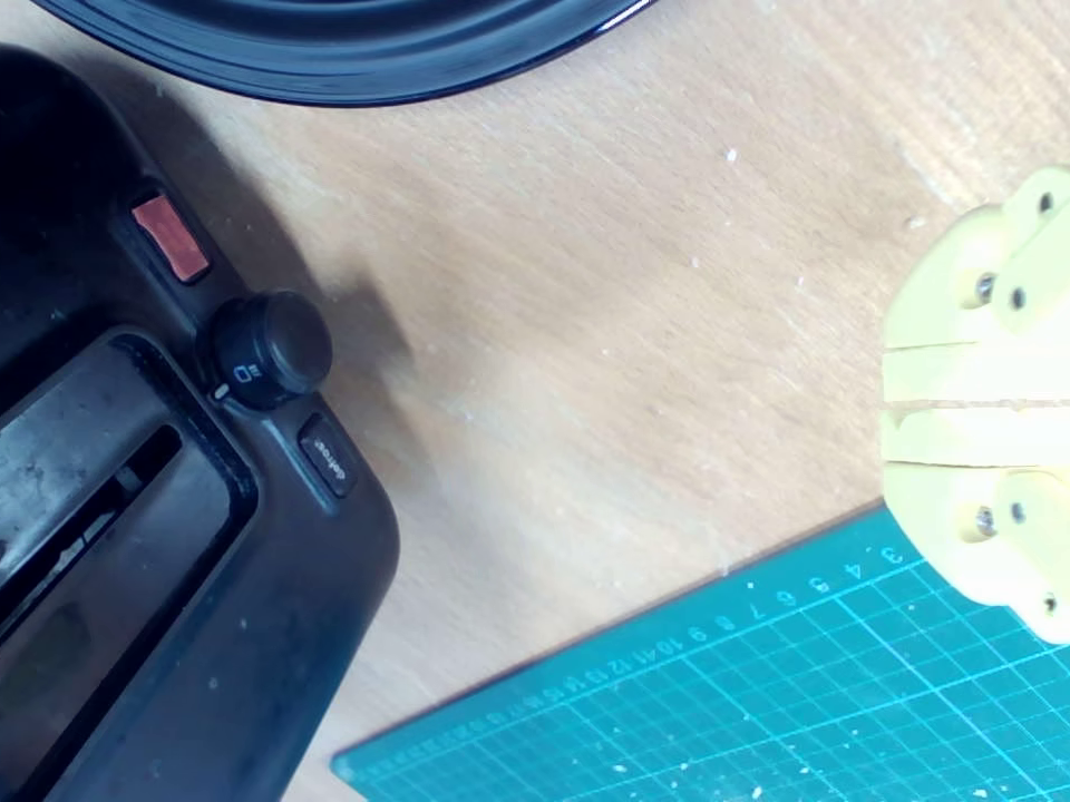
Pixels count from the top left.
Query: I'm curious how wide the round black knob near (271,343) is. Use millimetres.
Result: Roughly 39 millimetres
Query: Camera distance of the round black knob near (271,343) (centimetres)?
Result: Roughly 25.5 centimetres
